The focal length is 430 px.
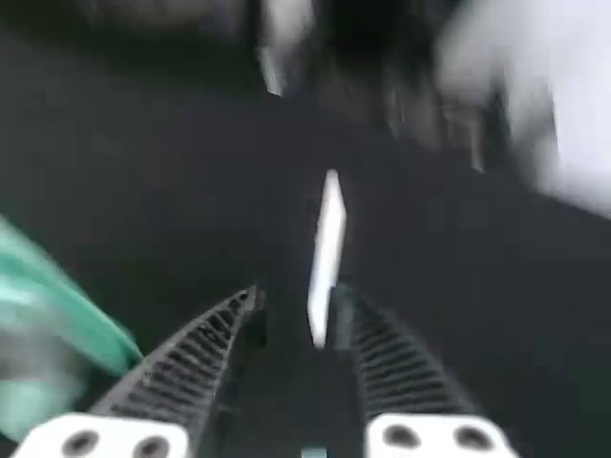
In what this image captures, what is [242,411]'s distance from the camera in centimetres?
29.5

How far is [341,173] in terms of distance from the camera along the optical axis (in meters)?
0.433

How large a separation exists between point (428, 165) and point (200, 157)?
23.7 cm

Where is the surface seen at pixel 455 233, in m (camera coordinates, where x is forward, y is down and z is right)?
(0.419, 0.010, 0.150)

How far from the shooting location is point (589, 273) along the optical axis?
0.422 metres

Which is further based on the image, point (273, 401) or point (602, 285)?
point (602, 285)

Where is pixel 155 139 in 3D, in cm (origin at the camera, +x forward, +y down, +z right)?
(41.3, -7.9, -13.7)

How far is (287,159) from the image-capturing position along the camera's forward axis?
0.429 m

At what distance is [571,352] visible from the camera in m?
0.368

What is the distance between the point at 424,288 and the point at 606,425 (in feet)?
0.562

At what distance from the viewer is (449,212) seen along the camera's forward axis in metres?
0.432

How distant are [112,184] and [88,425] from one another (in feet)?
1.090

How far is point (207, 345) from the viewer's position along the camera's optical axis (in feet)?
0.329

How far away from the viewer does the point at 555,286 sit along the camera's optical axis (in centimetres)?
40.6

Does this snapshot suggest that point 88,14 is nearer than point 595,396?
No

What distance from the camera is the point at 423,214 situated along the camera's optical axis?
425mm

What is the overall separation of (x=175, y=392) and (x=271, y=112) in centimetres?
40.5

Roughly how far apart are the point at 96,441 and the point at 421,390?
6.0cm

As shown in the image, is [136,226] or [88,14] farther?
[88,14]

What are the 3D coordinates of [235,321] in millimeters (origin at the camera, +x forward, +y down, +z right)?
(112, 25, -17)

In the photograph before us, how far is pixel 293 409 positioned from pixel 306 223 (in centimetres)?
15.7
